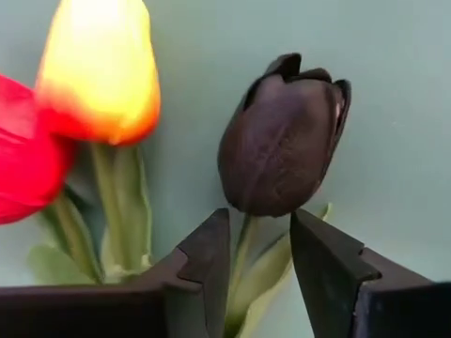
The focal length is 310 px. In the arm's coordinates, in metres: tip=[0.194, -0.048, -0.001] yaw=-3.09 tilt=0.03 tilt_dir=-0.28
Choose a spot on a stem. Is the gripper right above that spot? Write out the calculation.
Stem: pixel (244, 246)
Where the gripper would land: (266, 213)
Gap right in the picture ≈ -0.008 m
Gap up in the picture ≈ -0.014 m
Picture right, in the arm's axes = (cos(yaw), sin(yaw)) = (cos(-3.09), sin(-3.09)) = (-0.999, -0.052)
Picture up, in the arm's axes = (-sin(yaw), cos(yaw)) = (0.052, -0.999)
Move = gap right · picture right + gap up · picture up = -0.008 · (-0.999, -0.052) + (-0.014) · (0.052, -0.999) = (0.007, 0.014) m
Target = tip + move = (0.194, -0.048) + (0.007, 0.014) = (0.201, -0.034) m
Length of the move = √(0.007² + 0.014²) = 0.016 m
Lined up (within 0.02 m)? 0.016 < 0.02, so yes
